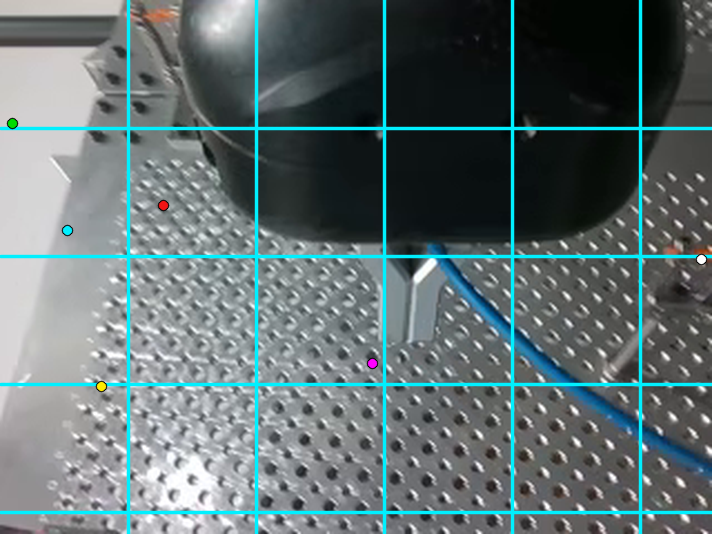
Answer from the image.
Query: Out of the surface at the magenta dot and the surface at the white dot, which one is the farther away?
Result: The surface at the magenta dot
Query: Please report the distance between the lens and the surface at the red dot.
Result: 53.1 centimetres
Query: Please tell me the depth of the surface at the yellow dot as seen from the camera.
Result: 46.5 centimetres
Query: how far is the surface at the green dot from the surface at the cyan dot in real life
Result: 14.2 centimetres
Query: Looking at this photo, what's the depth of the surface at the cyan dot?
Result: 52.8 centimetres
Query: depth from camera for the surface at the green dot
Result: 59.8 centimetres
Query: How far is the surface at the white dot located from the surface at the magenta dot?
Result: 21.8 centimetres
